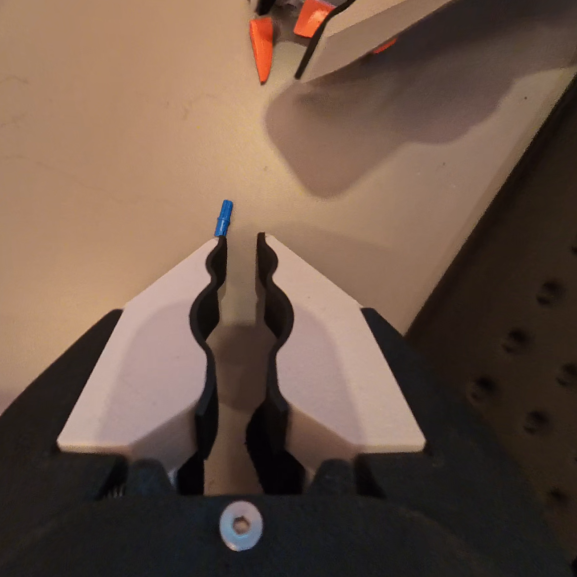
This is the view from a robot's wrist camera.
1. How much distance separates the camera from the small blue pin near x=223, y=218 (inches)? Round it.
6 inches
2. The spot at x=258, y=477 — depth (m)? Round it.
0.16 metres
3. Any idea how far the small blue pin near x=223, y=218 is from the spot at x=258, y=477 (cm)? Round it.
12 centimetres
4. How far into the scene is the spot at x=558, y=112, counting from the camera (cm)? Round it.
15 centimetres
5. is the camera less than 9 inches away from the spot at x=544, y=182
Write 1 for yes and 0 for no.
1
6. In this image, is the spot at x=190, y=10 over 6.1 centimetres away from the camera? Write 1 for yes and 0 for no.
1
